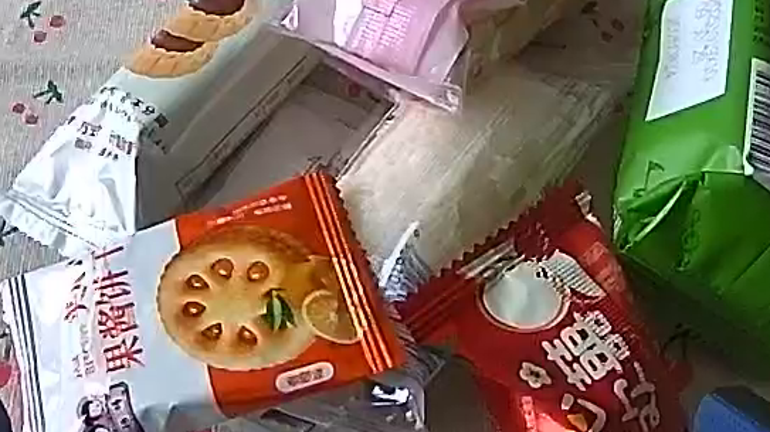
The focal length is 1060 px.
**Question:** Answer down or up: on screen, which way is the orange biscuit pack seen at column 254, row 305 from the green pack seen at column 742, row 114?
**Answer:** down

**Question:** Compared with the red pack seen at column 584, row 401, which side is the orange biscuit pack seen at column 254, row 305 on in the image, left or right?
**Answer:** left

**Question:** Would the green pack seen at column 742, row 114 have to shift to the right or to the left to be centred horizontally in the shot?
**Answer:** left

**Question:** Answer down or up: on screen, which way is the red pack seen at column 584, row 401 from the green pack seen at column 742, row 114?
**Answer:** down

